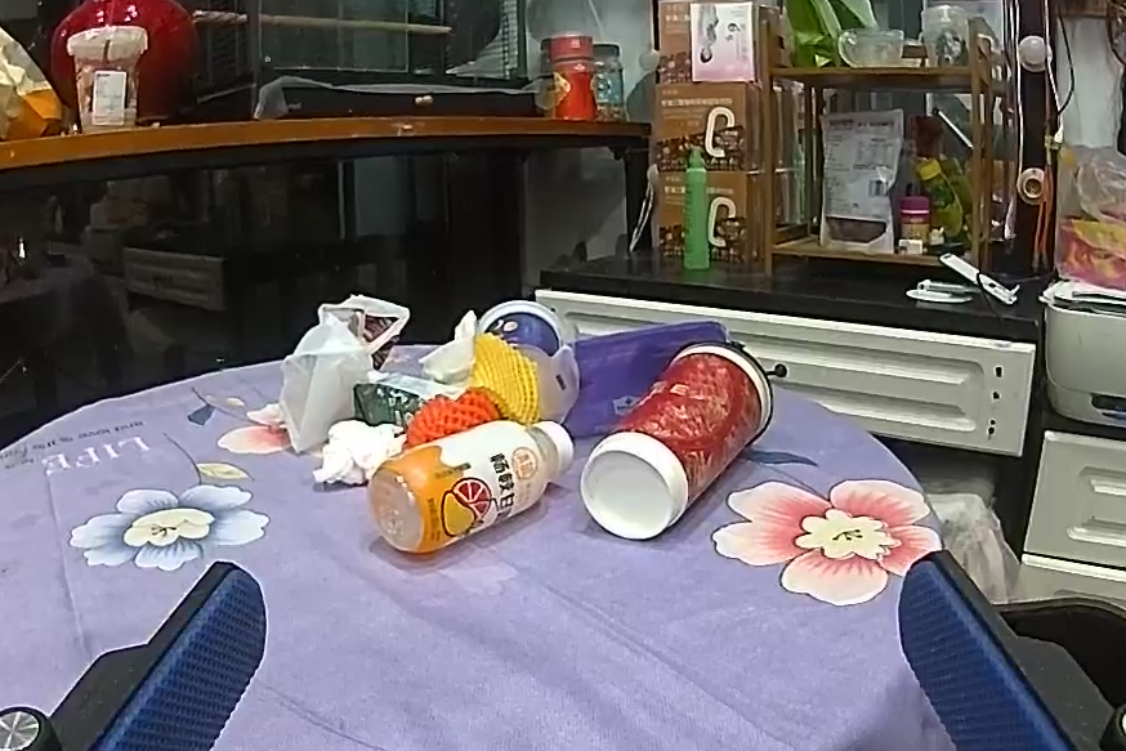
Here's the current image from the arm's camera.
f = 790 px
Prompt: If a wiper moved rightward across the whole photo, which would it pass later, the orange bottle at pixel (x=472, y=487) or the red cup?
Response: the red cup

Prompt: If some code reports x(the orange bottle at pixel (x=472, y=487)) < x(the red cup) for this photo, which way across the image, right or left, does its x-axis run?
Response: right

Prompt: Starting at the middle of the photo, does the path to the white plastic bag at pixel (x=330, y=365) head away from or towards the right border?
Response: away from

